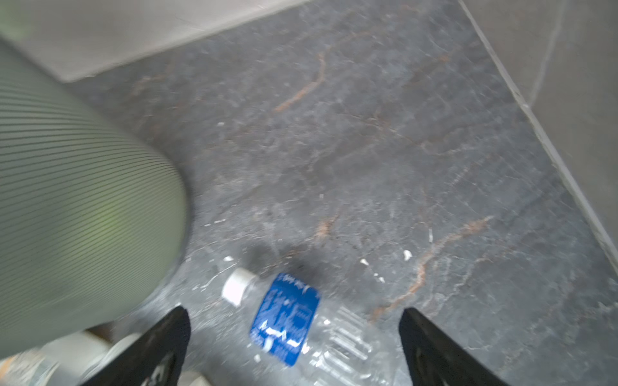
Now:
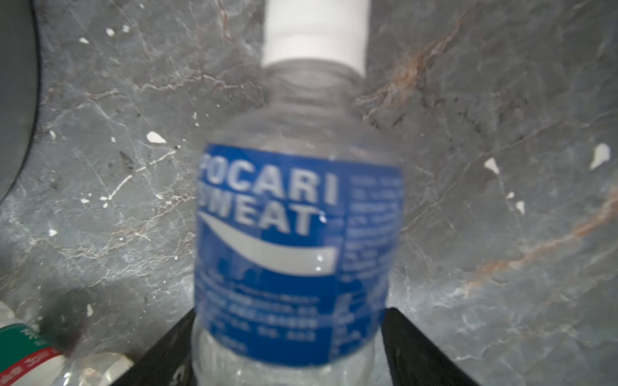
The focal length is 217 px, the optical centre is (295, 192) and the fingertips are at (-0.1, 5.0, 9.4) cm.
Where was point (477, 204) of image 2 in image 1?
[362, 279]
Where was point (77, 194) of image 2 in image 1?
[193, 285]
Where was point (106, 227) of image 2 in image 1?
[201, 300]
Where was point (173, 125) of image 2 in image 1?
[236, 253]
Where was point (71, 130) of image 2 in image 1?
[196, 257]
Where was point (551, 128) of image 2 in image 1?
[383, 245]
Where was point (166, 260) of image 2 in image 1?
[226, 316]
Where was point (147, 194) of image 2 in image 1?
[221, 283]
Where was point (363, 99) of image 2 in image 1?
[308, 239]
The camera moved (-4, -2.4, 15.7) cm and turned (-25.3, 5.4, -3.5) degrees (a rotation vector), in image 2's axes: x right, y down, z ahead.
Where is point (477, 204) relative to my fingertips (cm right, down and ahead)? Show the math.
Match in image 1: (362, 279)
Lens distortion: small
Without the rotation = (362, 279) rotated by (25.3, -5.4, 3.5) degrees = (334, 181)
Parallax in x = 334 - 477 = -143 px
Pixels from centre = 334 - 295 = 39 px
Depth = (focal length * move right - pixels from centre * move ahead) / parallax = (217 * (-4) - 39 * 15.7) / (-143) = (-868 - 612.3) / (-143) = -1480.3 / (-143) = 10.4 cm
Right of the camera = (x - centre x) * depth / focal length = (477 - 295) * 10.4 / 217 = 8.7 cm
Down from the camera = (y - centre y) * depth / focal length = (204 - 192) * 10.4 / 217 = 0.6 cm
From the fingertips = (right, down, depth) - fingertips = (8.7, 0.6, 10.4) - (-0.1, 5.0, 9.4) = (8.8, -4.4, 1.0) cm
Between the fingers? no
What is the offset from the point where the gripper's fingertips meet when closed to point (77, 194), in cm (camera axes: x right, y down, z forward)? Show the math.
Match in image 1: (193, 285)
Lens distortion: small
Without the rotation = (193, 285) rotated by (25.3, -5.4, 3.5) degrees = (173, 179)
Parallax in x = 173 - 77 = 96 px
Pixels from centre = 173 - 295 = -122 px
Depth = (focal length * move right - pixels from centre * move ahead) / parallax = (217 * (-4) - (-122) * 15.7) / 96 = (-868 - (-1915.4)) / 96 = 1047.4 / 96 = 10.9 cm
Right of the camera = (x - centre x) * depth / focal length = (77 - 295) * 10.9 / 217 = -11.0 cm
Down from the camera = (y - centre y) * depth / focal length = (194 - 192) * 10.9 / 217 = 0.1 cm
From the fingertips = (right, down, depth) - fingertips = (-11.0, 0.1, 10.9) - (-0.1, 5.0, 9.4) = (-10.9, -4.9, 1.5) cm
Between the fingers? no
